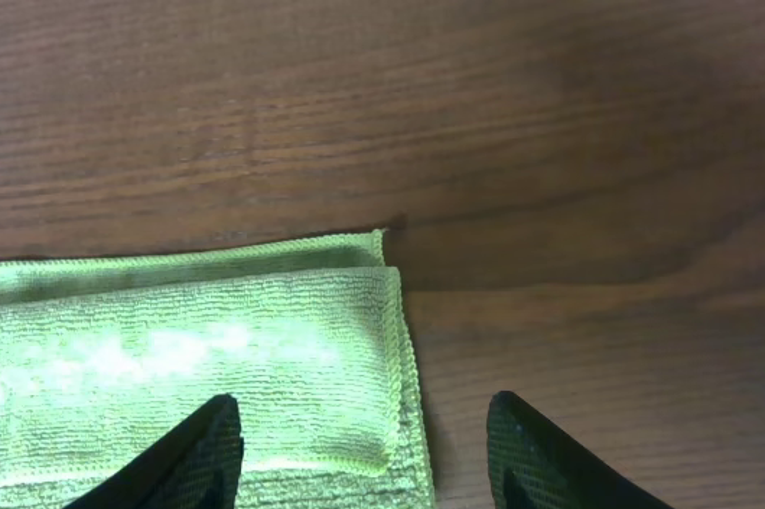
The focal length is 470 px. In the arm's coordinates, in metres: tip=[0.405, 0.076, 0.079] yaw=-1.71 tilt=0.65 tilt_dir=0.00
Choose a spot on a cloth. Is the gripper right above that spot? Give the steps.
Cloth: pixel (68, 352)
Spot straight below the gripper: (377, 402)
Error right in the image: about -0.114 m
Error up in the image: about 0.015 m
Image right, in the arm's axes = (cos(yaw), sin(yaw)) = (cos(-1.71), sin(-1.71)) = (-0.139, -0.990)
Image up, in the arm's axes = (-sin(yaw), cos(yaw)) = (0.990, -0.139)
Move = error right * image right + error up * image up = -0.114 * (-0.139, -0.990) + 0.015 * (0.990, -0.139) = (0.031, 0.111) m
Target = tip + move = (0.405, 0.076) + (0.031, 0.111) = (0.436, 0.187) m
Distance to move = sqrt(0.031^2 + 0.111^2) = 0.115 m
Lined up (within 0.02 m)? 0.115 >= 0.02, so no
